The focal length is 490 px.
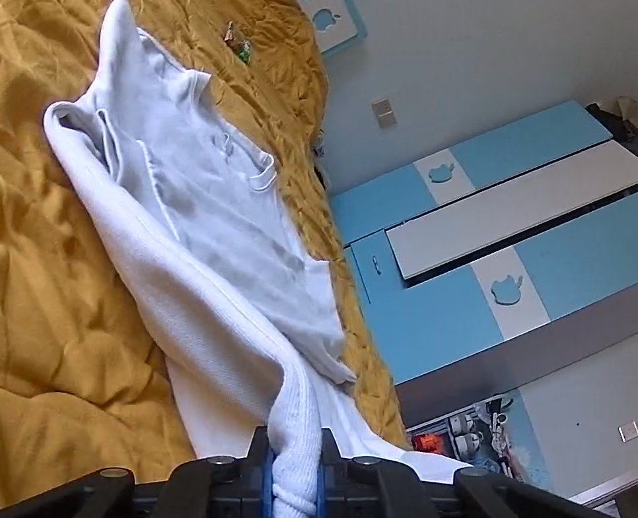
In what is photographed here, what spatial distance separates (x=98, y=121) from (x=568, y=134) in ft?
8.268

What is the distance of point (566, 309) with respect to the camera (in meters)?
1.781

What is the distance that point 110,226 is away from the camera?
203mm

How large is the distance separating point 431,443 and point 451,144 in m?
1.554

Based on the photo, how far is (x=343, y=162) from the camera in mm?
2538

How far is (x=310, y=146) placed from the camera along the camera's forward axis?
172.5 centimetres

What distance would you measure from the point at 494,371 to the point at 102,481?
210.1 cm

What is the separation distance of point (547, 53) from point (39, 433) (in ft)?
8.841

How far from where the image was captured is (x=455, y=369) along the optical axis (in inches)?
74.70

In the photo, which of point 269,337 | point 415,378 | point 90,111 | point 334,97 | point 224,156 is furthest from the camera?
point 334,97

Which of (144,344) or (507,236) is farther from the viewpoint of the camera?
(507,236)

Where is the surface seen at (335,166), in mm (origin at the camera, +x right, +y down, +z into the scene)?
(85, -481, 2543)

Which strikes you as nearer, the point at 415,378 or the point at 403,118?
the point at 415,378

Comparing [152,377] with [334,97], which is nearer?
[152,377]

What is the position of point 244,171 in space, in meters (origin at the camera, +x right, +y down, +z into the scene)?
(-0.094, -0.113, 0.623)

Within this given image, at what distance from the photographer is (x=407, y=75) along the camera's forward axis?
2.245 m

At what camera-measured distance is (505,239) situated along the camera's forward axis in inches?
79.89

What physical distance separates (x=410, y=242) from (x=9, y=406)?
86.16 inches

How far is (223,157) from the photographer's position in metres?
0.563

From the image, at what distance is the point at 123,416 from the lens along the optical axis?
0.174 meters

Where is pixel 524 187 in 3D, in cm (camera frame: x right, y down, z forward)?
(96.4, -35.9, 218.9)

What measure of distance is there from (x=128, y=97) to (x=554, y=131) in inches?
96.83

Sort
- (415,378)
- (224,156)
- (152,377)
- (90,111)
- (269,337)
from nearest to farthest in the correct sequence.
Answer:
(269,337) < (152,377) < (90,111) < (224,156) < (415,378)
